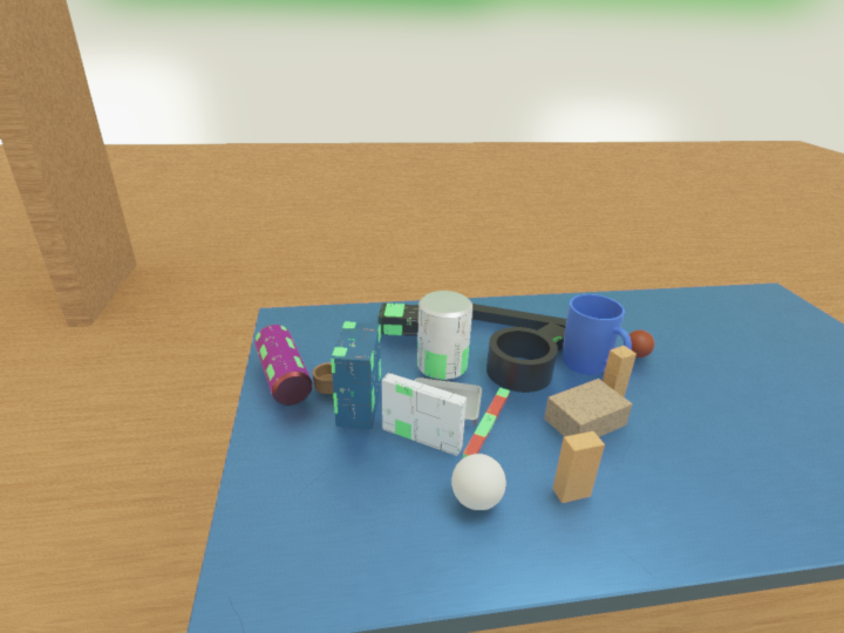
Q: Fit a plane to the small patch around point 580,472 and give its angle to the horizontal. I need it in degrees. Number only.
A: 90
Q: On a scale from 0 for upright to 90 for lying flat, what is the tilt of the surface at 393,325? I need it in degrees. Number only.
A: 0
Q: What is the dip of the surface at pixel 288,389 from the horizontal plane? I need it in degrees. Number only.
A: 90
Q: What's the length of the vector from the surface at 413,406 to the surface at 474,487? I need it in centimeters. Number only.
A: 12.9
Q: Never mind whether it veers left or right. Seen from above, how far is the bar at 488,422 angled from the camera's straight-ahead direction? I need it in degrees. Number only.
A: 24
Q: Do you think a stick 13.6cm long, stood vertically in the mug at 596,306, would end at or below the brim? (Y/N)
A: N
